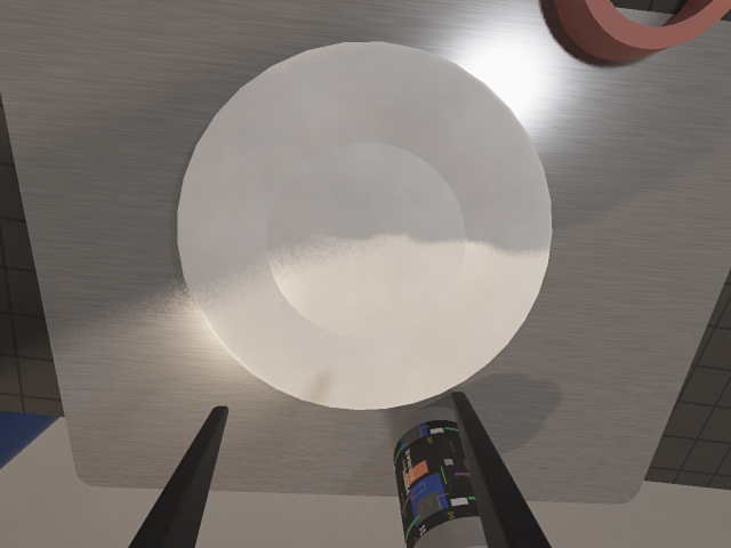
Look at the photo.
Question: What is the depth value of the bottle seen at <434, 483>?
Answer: 0.220m

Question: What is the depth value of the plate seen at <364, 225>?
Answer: 0.233m

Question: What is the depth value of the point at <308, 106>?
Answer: 0.203m

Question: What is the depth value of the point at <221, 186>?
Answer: 0.212m

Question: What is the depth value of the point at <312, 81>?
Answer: 0.195m

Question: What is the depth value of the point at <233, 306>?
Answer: 0.236m

